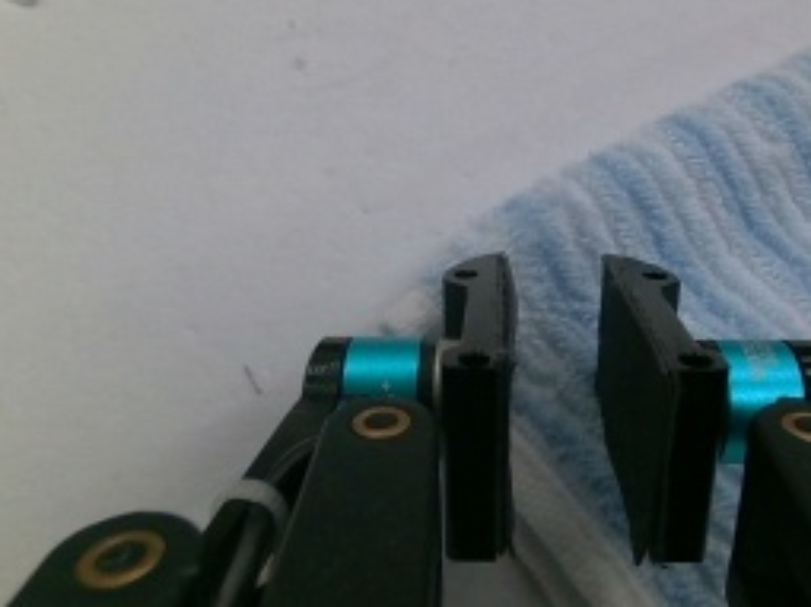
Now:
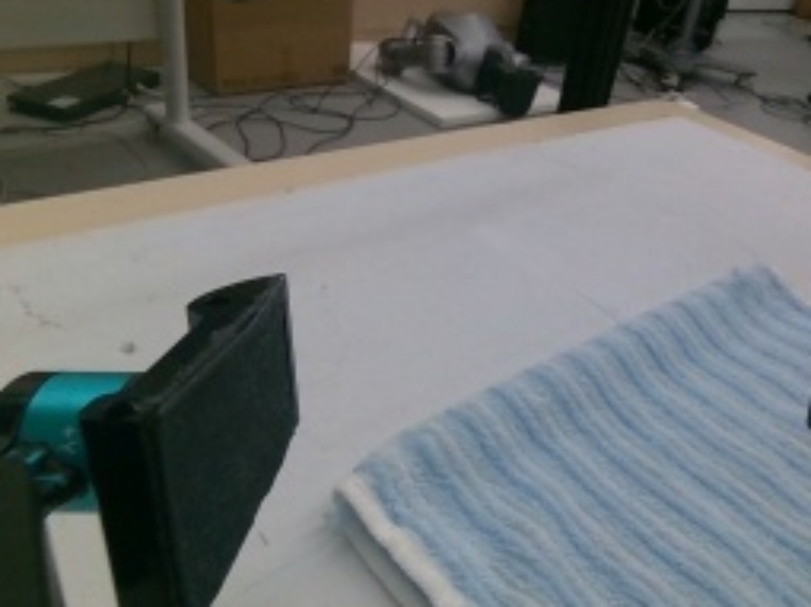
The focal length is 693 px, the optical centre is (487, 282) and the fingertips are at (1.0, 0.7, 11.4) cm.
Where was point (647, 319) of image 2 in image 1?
out of view
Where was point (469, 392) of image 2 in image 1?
[636, 121]
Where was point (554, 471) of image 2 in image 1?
[791, 290]
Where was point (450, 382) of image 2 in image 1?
[596, 94]
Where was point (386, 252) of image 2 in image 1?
out of view
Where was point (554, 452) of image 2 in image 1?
[790, 253]
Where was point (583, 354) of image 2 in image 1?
out of view
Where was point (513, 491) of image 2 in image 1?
[717, 327]
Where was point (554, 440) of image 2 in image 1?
[788, 227]
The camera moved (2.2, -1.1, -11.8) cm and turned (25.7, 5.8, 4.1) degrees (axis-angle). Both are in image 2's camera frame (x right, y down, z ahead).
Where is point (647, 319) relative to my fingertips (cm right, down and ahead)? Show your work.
In image 1: out of view, so can't triangulate
Depth ≈ 31.3 cm
Right of the camera = (x - centre x) · depth / focal length = (647 - 487) · 31.3 / 693 = 7.2 cm
Down from the camera = (y - centre y) · depth / focal length = (319 - 282) · 31.3 / 693 = 1.7 cm
From the fingertips = (right, down, depth) - fingertips = (7.2, 1.7, 31.3) - (1.0, 0.7, 11.4) = (6.2, 1.0, 19.9) cm
Between the fingers? no
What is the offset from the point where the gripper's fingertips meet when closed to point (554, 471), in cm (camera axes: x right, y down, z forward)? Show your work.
In image 1: (791, 290)
Lens distortion: small
With the camera's turn undone = (791, 290) rotated by (-25.7, -5.8, -4.1) degrees = (748, 596)
Shift in x = 748 - 554 = 194 px
Pixels from centre = 748 - 487 = 261 px
Depth = (focal length · move right - pixels from centre · move ahead) / shift = (693 · 2.2 - 261 · (-11.8)) / 194 = (1524.6 - (-3079.8)) / 194 = 4604.4 / 194 = 23.7 cm
Right of the camera = (x - centre x) · depth / focal length = (554 - 487) · 23.7 / 693 = 2.3 cm
Down from the camera = (y - centre y) · depth / focal length = (471 - 282) · 23.7 / 693 = 6.5 cm
From the fingertips = (right, down, depth) - fingertips = (2.3, 6.5, 23.7) - (1.0, 0.7, 11.4) = (1.3, 5.8, 12.3) cm
Between the fingers? no
